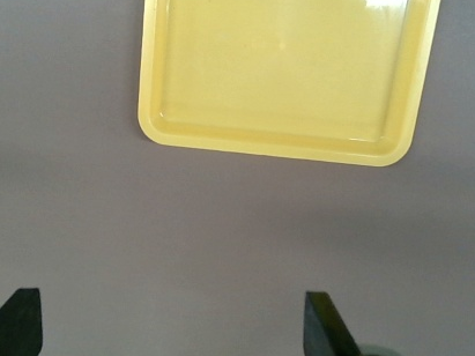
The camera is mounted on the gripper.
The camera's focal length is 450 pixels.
the yellow tray seen at (287, 37) depth (from camera) ... 0.54 metres
sideways alignment to the yellow tray seen at (287, 37) ... right 0.11 metres
up-down alignment to the yellow tray seen at (287, 37), tool frame ... up 0.14 metres
